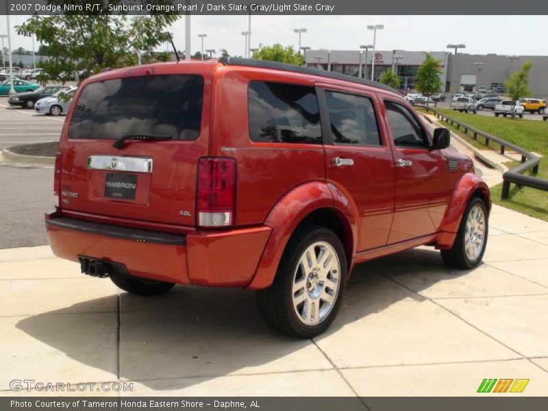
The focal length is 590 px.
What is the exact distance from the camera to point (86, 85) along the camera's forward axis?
458 cm

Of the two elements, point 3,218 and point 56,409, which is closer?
point 56,409

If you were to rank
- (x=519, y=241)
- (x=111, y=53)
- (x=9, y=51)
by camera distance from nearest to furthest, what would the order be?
(x=519, y=241) < (x=111, y=53) < (x=9, y=51)

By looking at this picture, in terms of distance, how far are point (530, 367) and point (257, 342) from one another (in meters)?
1.88

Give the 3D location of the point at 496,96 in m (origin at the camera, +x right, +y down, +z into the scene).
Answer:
(27.34, -13.35, 72.81)

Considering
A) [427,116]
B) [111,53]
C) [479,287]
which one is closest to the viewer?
[479,287]

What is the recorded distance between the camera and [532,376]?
3.88 meters

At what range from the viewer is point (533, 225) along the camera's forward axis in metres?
9.02

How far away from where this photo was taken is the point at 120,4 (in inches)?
615

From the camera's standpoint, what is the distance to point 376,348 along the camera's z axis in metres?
4.25

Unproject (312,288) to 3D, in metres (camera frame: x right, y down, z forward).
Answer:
(0.28, 0.60, 4.30)

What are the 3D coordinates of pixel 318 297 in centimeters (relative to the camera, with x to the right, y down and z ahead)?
(33, 68, 436)

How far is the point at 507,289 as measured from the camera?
18.8ft

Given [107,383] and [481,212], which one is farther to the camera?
[481,212]

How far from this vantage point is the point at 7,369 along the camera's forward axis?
3.75 meters

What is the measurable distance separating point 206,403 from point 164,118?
1.83 m

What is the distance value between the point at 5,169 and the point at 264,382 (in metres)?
11.5

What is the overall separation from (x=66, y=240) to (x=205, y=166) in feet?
4.34

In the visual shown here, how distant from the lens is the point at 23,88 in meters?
46.6

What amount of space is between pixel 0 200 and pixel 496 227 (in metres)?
7.67

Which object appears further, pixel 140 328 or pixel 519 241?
pixel 519 241

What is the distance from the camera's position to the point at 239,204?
3.74 metres

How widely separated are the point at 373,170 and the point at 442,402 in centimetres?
200
